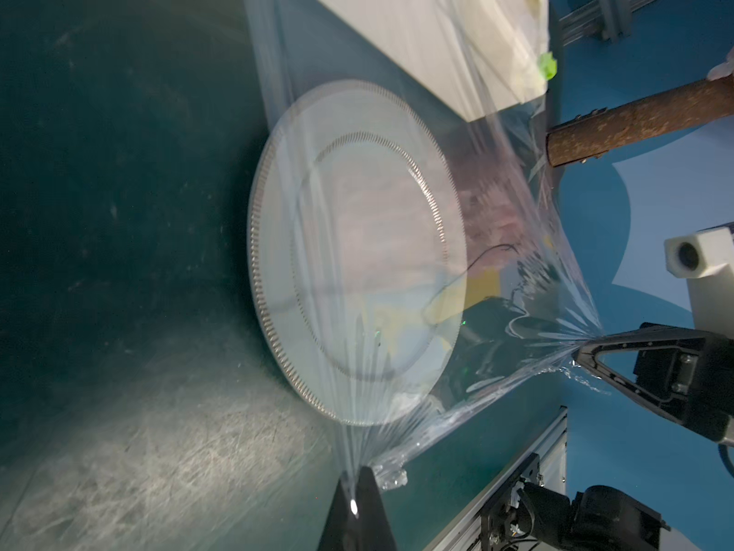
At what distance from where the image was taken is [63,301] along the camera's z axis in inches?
4.56

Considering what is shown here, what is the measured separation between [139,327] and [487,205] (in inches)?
13.84

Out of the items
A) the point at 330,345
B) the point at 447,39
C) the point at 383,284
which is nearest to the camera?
the point at 330,345

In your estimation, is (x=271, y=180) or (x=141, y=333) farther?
(x=271, y=180)

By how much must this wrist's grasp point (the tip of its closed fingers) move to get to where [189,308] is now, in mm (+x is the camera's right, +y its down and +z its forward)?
(-84, -40, 55)

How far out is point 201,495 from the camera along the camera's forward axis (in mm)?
149

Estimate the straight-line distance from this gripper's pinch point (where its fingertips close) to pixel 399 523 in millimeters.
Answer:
226

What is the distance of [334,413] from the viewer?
18.8 cm

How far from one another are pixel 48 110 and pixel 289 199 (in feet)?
0.320

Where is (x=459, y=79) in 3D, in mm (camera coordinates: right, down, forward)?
(83, -165, 291)

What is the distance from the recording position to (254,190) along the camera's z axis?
6.06 inches

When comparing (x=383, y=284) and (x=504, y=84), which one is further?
(x=504, y=84)

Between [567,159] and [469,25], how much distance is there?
38.8 centimetres

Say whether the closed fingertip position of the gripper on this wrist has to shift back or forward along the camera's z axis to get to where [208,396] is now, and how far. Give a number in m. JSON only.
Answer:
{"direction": "forward", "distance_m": 0.060}

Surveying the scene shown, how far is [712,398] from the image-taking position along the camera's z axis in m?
0.223

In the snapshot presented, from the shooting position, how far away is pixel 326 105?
187mm

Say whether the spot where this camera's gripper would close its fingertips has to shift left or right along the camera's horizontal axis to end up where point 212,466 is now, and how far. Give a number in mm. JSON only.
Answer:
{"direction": "left", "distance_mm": 78}

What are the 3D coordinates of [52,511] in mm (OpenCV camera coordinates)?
(-123, 86, 111)

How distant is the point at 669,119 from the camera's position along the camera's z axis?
1.445ft

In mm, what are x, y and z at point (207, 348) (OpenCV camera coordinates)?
(-82, 35, 153)

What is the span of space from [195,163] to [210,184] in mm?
11

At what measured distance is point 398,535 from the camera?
25.8 cm

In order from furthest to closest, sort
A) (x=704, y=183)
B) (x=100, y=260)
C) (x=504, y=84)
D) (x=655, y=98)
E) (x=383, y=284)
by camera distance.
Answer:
(x=704, y=183)
(x=655, y=98)
(x=504, y=84)
(x=383, y=284)
(x=100, y=260)

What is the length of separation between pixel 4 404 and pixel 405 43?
0.979 feet

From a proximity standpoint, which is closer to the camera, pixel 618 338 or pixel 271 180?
pixel 271 180

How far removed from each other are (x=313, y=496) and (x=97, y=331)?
6.17 inches

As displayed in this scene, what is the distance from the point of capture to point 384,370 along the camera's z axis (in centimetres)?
23.0
